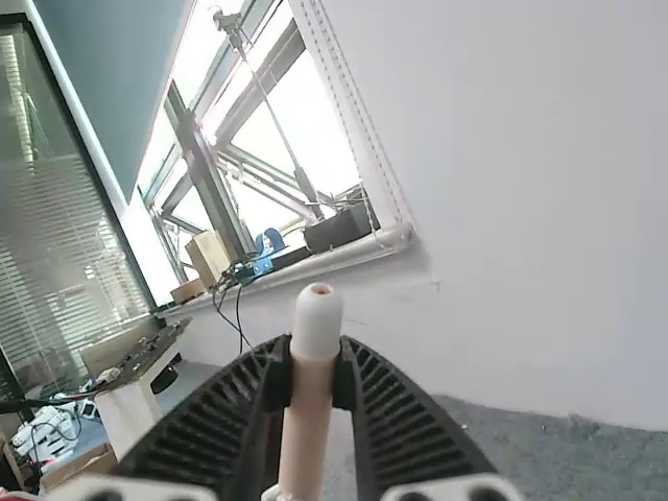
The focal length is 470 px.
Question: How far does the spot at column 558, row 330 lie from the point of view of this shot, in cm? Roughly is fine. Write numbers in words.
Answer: fifty-three centimetres

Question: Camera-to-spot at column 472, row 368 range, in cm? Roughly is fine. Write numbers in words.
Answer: sixty-seven centimetres

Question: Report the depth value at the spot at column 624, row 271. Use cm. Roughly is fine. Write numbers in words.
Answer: forty-five centimetres

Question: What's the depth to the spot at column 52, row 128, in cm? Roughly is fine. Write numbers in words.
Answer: two hundred eighteen centimetres

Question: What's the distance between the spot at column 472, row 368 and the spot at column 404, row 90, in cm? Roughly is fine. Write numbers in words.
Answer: thirty-nine centimetres

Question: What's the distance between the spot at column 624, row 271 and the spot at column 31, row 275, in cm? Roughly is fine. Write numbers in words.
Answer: two hundred twenty-seven centimetres

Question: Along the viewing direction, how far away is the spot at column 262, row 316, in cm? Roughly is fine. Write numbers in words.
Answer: one hundred twenty-two centimetres

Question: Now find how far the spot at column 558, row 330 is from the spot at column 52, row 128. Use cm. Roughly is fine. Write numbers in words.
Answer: two hundred thirty-eight centimetres

